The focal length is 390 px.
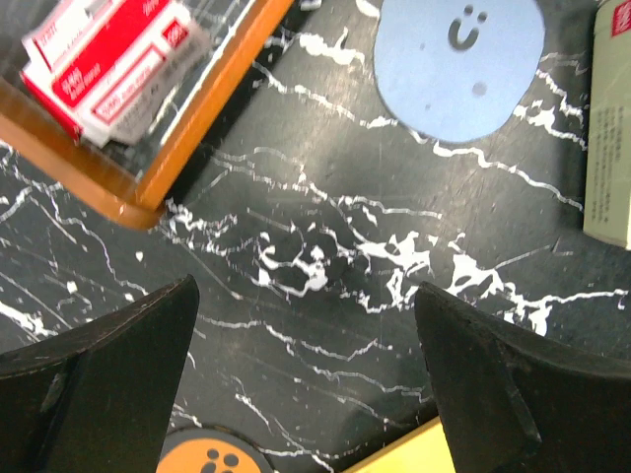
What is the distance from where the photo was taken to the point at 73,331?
92mm

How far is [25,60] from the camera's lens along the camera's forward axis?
0.655 ft

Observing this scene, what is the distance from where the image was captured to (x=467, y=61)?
0.192 meters

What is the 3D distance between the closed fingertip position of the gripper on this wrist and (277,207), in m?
0.075

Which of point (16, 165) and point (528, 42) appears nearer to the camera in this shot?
point (528, 42)

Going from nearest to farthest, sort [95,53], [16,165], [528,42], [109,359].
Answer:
[109,359] → [95,53] → [528,42] → [16,165]

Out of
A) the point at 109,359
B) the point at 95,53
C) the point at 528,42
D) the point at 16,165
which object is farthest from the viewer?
the point at 16,165

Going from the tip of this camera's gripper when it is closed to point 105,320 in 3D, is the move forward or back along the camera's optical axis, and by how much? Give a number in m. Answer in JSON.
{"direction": "back", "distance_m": 0.050}

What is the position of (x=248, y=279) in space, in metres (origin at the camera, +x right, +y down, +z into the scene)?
(-0.034, 0.023, 0.222)

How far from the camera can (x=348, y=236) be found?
214 millimetres

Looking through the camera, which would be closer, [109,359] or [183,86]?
[109,359]

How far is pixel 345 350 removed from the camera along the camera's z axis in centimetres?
22.6

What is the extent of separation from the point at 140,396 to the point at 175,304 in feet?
0.107

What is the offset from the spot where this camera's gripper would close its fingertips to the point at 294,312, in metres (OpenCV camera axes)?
(-0.006, 0.024, 0.075)

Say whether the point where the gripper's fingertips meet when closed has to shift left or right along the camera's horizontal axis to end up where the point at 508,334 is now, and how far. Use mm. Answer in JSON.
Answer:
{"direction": "right", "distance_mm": 49}

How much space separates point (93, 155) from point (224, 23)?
0.316 ft

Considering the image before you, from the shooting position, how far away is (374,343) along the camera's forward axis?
0.736 feet

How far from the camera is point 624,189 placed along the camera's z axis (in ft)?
0.556

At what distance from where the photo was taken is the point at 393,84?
196 millimetres

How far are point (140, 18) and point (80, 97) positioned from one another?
0.144 ft

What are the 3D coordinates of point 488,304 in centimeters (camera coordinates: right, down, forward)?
(10.1, 3.7, 21.5)

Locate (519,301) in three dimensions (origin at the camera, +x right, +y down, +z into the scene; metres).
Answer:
(0.117, 0.035, 0.214)

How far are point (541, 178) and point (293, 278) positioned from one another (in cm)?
14.3

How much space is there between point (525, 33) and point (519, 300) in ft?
0.454

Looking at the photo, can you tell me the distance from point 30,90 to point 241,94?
10.8cm

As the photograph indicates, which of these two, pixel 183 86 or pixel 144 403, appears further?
pixel 183 86

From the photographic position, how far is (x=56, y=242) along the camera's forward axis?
0.742 feet
